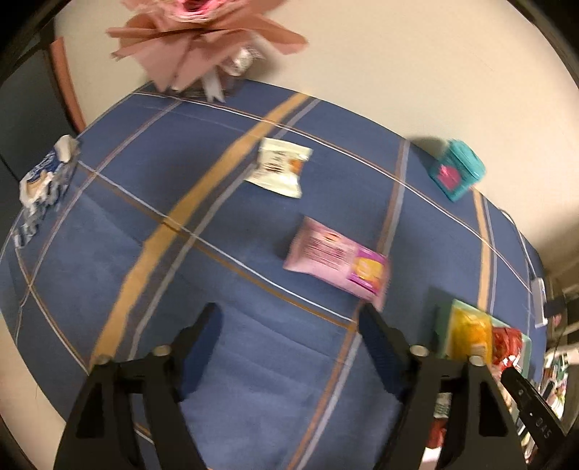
The distance from the camera to the pink snack packet at pixel (x=337, y=262) is 19.5 cm.
From the lens, the teal cube box at pixel (x=457, y=169) is about 27.1 cm away.
Of the pair the white snack packet at pixel (x=279, y=168) and the blue plaid cloth at pixel (x=253, y=380), the one farther out is the white snack packet.
Judging by eye, the spot at (x=437, y=124) is 30.8 cm from the camera.
The pink snack packet at pixel (x=337, y=262) and the teal cube box at pixel (x=457, y=169) are 28.4 cm apart.
Comparing the spot at (x=394, y=268) with the spot at (x=404, y=169), the object at greater depth is the spot at (x=404, y=169).
